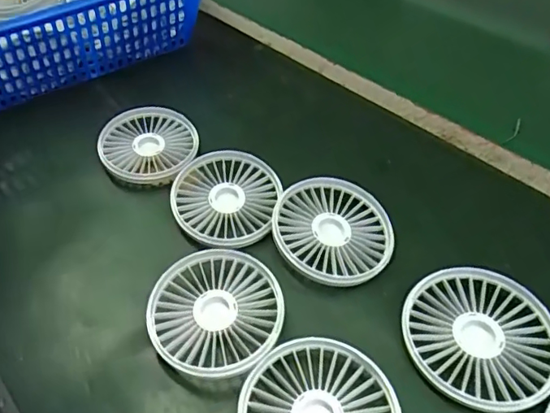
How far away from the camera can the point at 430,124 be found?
1.640ft

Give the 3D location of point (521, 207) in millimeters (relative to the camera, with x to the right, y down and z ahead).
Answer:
(190, -2, 437)

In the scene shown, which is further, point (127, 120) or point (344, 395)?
point (127, 120)

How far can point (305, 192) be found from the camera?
0.424 metres

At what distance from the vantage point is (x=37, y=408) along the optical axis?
32.6cm

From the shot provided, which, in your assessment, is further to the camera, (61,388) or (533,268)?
(533,268)

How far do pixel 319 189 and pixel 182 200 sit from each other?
0.362 ft

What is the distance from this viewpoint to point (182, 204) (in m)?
0.417

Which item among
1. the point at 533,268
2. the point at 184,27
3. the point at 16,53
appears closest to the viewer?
the point at 533,268

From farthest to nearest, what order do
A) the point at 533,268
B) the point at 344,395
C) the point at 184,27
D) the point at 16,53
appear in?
the point at 184,27, the point at 16,53, the point at 533,268, the point at 344,395

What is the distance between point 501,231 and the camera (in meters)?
0.420

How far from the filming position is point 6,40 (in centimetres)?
41.9

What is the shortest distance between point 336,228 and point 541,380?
15.2cm

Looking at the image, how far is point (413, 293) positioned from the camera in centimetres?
37.3

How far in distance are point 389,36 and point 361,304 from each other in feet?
2.025

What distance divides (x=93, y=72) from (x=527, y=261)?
432 mm

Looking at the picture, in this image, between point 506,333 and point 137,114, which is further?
point 137,114

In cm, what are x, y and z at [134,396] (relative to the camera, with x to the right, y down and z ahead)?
(-8.8, 11.6, 33.3)

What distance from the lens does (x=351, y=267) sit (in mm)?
393

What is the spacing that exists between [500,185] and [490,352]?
156mm

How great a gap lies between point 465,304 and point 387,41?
609mm

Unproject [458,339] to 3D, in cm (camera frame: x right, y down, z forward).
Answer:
(11.3, 8.1, 35.6)

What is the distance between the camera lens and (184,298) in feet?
1.201
